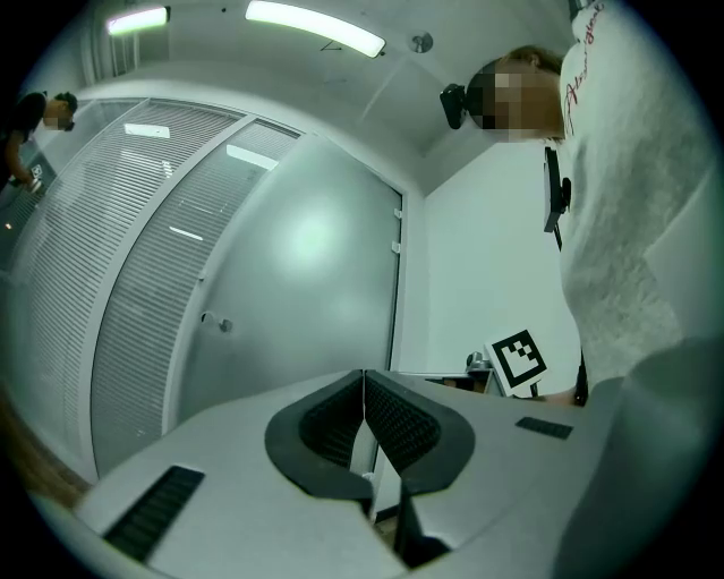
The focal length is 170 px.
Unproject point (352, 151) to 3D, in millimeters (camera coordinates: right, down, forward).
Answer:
(-73, -1092, 1131)

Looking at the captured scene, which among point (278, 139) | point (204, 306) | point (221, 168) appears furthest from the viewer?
point (278, 139)

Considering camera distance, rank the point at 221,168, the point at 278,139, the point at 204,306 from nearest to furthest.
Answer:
the point at 204,306, the point at 221,168, the point at 278,139

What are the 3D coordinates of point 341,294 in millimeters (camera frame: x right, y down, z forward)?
(-94, 21, 786)

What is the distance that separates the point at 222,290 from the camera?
54.1 cm

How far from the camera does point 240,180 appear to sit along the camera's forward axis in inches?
26.24

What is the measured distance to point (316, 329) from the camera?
68.8 cm

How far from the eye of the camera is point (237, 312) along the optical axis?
553 millimetres

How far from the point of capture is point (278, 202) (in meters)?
0.735

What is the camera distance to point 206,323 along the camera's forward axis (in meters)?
0.487

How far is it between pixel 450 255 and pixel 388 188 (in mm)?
697

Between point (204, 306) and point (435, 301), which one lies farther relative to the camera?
point (435, 301)

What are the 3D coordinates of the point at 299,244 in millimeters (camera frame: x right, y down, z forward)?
(-284, -207, 742)

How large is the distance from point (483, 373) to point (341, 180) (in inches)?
46.04

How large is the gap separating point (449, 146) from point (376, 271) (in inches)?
82.29

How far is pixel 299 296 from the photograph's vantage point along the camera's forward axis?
2.251 ft

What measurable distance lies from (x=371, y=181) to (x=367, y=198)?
20.0 cm

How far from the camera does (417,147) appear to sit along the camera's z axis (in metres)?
1.869

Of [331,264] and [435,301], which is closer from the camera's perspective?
[331,264]

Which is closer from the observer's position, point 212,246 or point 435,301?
point 212,246

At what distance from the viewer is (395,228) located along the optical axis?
1.113 m

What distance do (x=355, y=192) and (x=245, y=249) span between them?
0.749 metres

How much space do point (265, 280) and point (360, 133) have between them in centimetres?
163.6
